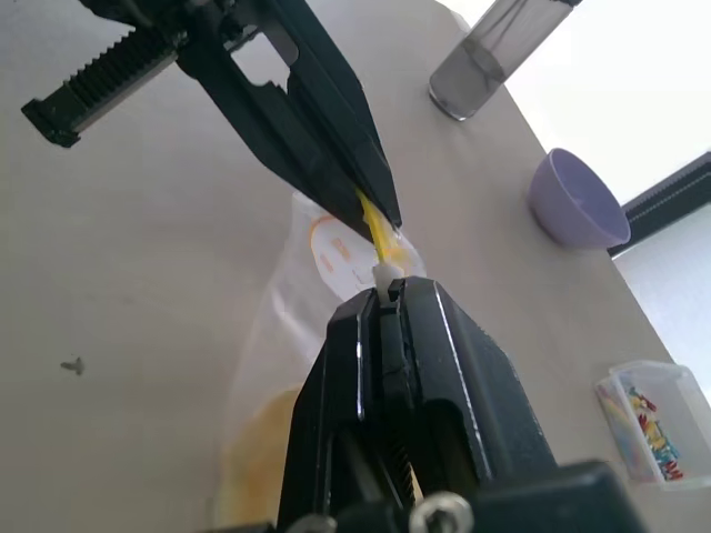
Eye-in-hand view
camera range to the spot at pixel (300, 68) (metres) ... 0.111
camera range to the spot at pixel (550, 344) (metres) ... 0.388
camera range to the spot at pixel (672, 224) (metres) ... 0.719
camera range to the spot at pixel (158, 253) (metres) ... 0.206
camera range to the spot at pixel (584, 227) (metres) ... 0.455
camera range to the spot at pixel (214, 436) (metres) ... 0.189
the spot at pixel (520, 212) distance from viewpoint (metres) ... 0.501
